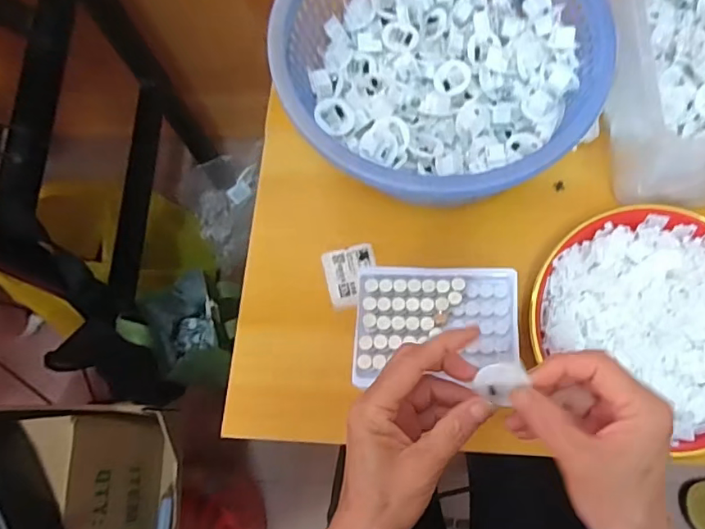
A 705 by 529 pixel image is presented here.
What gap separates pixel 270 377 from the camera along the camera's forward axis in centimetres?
48.9

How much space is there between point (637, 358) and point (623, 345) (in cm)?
1.6

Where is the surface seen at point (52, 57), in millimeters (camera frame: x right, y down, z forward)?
(-298, -204, 619)

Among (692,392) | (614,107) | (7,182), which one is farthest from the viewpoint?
(7,182)

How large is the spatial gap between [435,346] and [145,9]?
81.2 centimetres

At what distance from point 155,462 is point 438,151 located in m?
0.439

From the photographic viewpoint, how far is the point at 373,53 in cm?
49.5

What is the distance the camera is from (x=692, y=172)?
0.438 m

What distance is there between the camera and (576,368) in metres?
0.260

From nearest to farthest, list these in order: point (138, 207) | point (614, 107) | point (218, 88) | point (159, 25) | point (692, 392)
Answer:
1. point (692, 392)
2. point (614, 107)
3. point (138, 207)
4. point (159, 25)
5. point (218, 88)

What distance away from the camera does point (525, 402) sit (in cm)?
26.9

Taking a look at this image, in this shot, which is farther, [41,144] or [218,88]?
[218,88]

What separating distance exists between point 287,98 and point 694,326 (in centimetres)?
38.0

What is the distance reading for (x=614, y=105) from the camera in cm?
47.8

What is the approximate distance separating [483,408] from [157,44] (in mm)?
872

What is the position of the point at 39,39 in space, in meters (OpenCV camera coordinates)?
(-0.307, -0.219, 0.617)

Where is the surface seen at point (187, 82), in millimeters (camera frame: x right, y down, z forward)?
(-273, -305, 1006)

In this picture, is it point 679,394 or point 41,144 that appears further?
point 41,144

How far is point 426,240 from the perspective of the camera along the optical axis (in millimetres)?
566

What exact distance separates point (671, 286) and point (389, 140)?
0.271 metres

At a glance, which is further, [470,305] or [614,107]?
[614,107]

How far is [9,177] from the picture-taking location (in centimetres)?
56.5

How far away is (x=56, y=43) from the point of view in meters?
0.631
